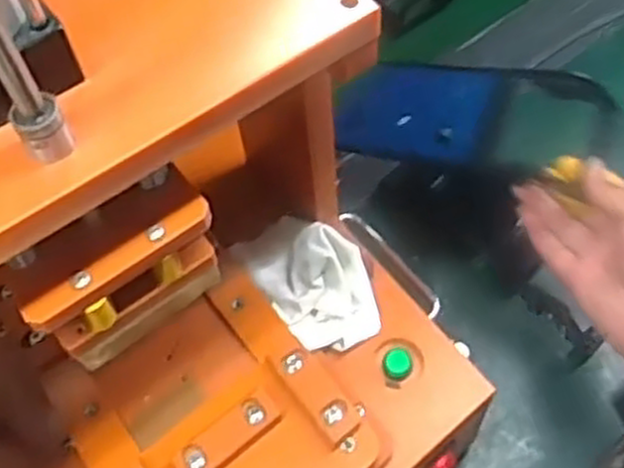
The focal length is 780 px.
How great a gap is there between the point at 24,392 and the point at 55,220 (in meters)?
0.239

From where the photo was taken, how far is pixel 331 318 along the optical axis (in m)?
0.472

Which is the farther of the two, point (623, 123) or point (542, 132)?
point (623, 123)

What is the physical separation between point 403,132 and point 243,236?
14.0 cm

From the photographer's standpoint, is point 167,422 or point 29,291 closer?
point 29,291

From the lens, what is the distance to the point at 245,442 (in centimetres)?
41.6

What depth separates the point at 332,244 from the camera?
46.3 centimetres

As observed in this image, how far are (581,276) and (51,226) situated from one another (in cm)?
36.0

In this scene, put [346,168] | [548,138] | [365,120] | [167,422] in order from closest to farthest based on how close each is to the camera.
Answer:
[167,422] → [548,138] → [365,120] → [346,168]

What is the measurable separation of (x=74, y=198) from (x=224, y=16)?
89 millimetres

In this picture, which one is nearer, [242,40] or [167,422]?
[242,40]

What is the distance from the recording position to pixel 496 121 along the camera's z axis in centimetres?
52.8

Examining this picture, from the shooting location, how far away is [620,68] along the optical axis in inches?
28.53

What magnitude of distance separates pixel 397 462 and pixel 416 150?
0.720 feet

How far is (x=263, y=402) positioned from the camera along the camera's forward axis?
421mm

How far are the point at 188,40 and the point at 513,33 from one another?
526mm

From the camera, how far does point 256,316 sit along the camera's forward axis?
45.4 centimetres

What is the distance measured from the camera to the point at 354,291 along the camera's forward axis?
1.541 ft

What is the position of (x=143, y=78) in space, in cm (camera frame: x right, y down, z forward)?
(-6.1, -5.7, 28.3)

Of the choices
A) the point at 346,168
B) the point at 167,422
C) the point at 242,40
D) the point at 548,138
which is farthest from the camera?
the point at 346,168

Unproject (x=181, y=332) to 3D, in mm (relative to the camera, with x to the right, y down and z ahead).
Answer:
(-71, 52, 454)

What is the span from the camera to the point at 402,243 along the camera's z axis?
639mm

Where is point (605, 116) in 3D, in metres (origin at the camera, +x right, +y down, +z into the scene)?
(0.202, -0.081, 0.514)
